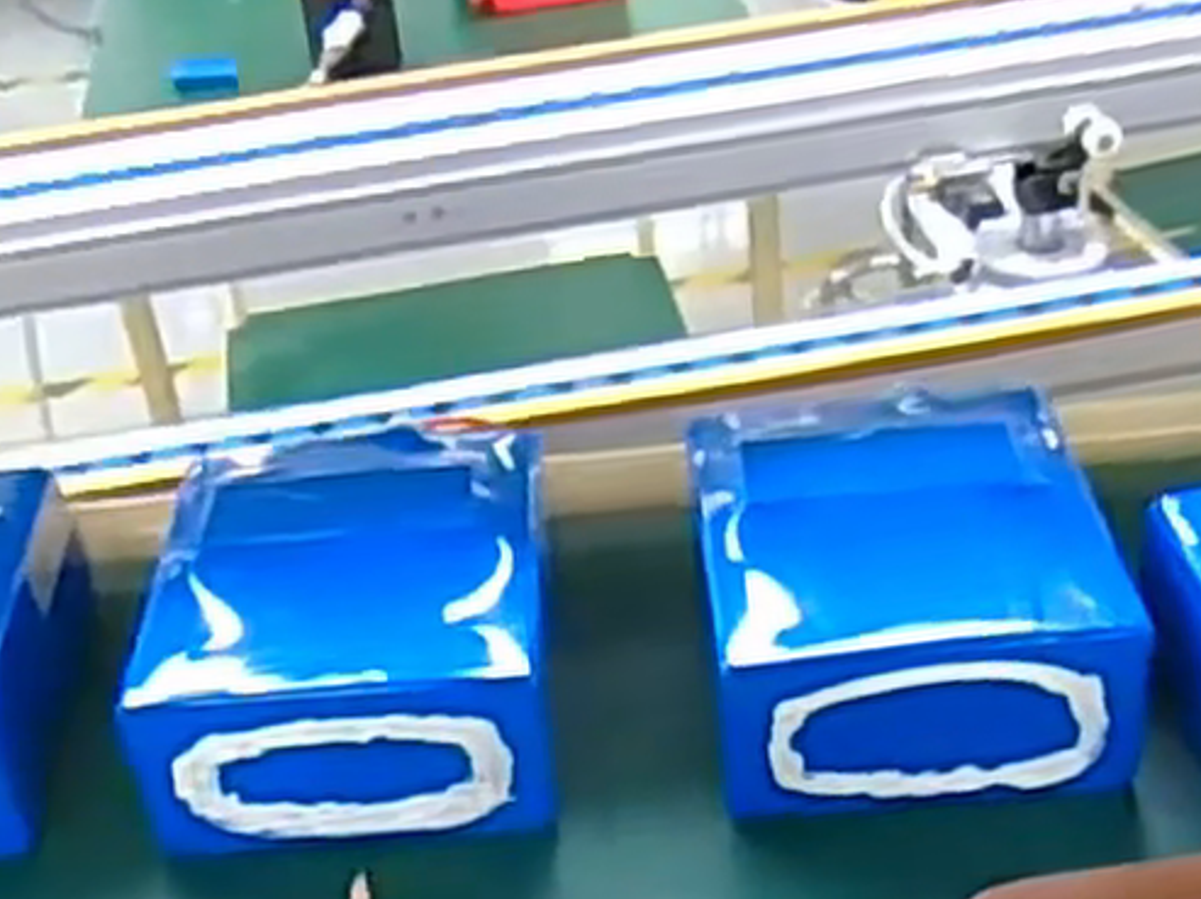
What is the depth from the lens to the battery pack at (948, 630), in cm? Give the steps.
Opposite edges: (706, 609), (1147, 609)
Real span across the view ≈ 16.0 cm
Span in the image = 1147 - 706 = 441 px
Focal length ≈ 1840 px
Distance from the camera = focal length × real span / span in the image = 1840 × 16.0 / 441 = 66.8 cm
